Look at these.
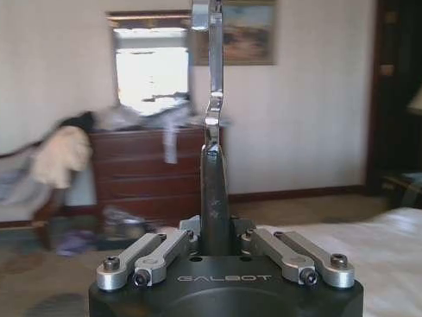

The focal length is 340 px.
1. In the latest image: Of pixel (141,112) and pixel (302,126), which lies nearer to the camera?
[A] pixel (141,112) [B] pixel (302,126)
A
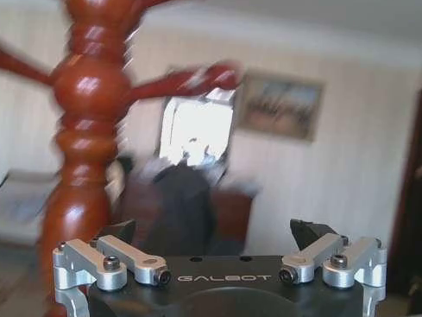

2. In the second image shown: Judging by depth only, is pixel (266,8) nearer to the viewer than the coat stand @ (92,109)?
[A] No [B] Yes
A
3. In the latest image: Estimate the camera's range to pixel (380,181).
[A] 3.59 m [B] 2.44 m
A
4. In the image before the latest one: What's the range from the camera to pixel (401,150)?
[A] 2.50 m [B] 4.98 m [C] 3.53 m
C
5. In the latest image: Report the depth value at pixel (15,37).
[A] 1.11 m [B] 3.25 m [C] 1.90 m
B
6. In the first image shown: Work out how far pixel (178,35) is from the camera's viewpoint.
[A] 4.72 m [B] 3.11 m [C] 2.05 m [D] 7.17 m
B
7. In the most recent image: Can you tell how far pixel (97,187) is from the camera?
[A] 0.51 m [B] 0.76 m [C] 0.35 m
C
